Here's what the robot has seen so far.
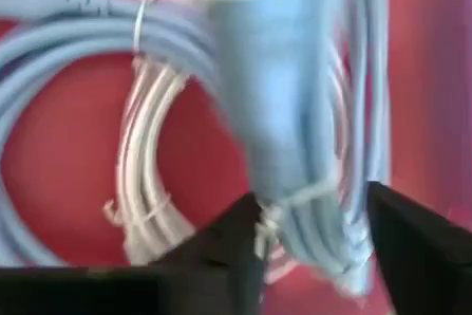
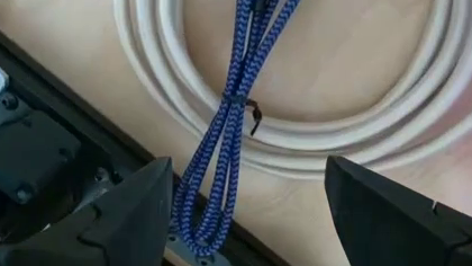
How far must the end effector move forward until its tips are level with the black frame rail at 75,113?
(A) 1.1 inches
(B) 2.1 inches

B

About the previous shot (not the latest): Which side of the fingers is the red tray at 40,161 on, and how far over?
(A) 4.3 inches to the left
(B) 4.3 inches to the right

A

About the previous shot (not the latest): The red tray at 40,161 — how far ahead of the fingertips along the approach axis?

1.1 inches

